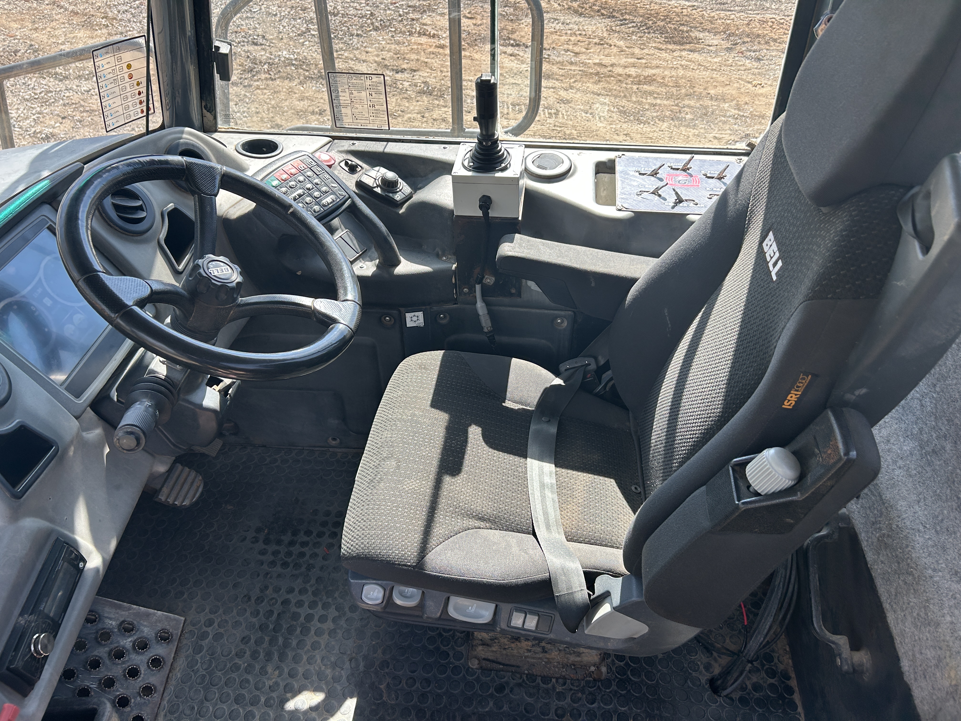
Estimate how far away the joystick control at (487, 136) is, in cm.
128.5
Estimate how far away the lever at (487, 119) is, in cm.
139.6
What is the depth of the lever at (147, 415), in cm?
109.0
